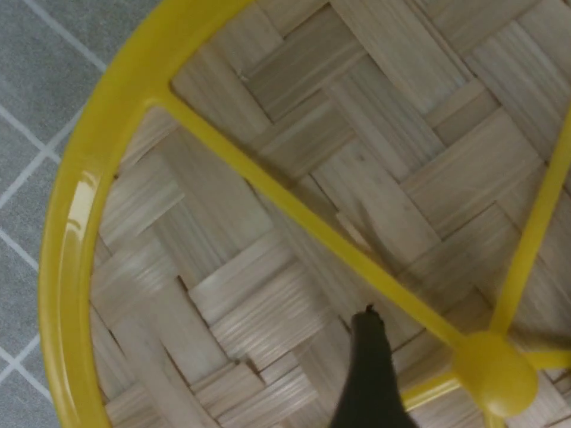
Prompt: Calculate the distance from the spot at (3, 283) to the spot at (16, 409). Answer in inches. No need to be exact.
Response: 2 inches

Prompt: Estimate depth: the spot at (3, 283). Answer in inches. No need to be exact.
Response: 9 inches

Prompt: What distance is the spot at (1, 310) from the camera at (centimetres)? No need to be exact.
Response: 24 centimetres

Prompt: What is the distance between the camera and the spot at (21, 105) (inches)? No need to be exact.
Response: 9 inches

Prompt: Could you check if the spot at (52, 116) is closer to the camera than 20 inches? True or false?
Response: True

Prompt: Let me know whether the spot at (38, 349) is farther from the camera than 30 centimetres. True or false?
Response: False

